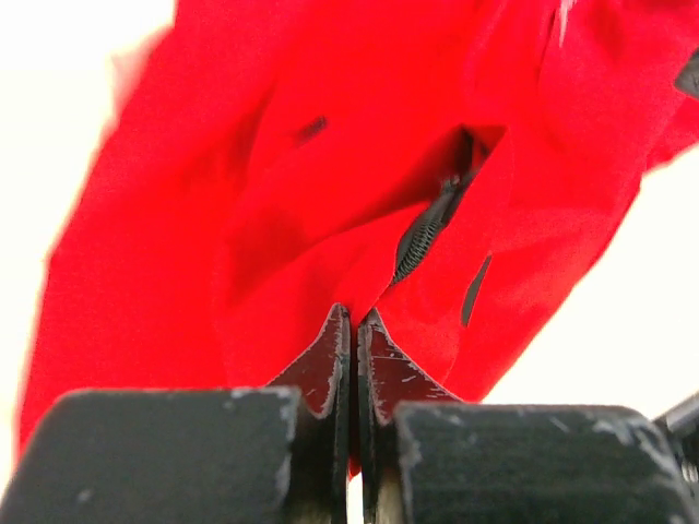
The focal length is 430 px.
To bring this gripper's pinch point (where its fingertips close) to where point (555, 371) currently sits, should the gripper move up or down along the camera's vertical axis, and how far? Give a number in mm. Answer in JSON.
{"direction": "down", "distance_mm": 83}

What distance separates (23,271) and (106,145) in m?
0.107

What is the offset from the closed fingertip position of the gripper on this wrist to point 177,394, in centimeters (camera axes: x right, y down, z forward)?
(-1.6, -0.8, -11.4)

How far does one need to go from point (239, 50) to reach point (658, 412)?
0.504 m

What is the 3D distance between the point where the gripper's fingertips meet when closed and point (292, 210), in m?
0.151

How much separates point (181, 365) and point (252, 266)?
9.4cm

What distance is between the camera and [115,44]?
29.0cm

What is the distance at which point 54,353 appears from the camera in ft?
0.957

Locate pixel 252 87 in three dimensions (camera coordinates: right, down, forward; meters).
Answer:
(-0.073, -0.124, 0.302)

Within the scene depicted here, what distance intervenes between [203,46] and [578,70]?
0.855 ft

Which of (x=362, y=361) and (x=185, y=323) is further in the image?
(x=185, y=323)

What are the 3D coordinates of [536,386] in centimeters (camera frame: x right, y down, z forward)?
(16.7, 11.5, 39.1)

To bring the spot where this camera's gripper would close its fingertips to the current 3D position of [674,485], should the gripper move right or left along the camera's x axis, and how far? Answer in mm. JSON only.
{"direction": "right", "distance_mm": 22}

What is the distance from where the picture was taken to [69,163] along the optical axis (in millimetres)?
313

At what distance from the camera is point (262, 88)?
0.304 m

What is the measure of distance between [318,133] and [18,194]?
0.221 m

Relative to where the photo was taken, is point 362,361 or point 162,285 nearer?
point 362,361

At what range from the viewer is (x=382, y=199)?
283 mm

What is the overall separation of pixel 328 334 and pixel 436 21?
262mm

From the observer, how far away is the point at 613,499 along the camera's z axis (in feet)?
0.096

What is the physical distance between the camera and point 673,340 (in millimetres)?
436

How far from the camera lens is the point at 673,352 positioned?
1.426 ft

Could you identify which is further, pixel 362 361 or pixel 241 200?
pixel 241 200

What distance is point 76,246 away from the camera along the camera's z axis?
29.5cm

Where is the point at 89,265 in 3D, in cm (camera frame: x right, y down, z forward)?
(-18.7, 0.2, 29.6)
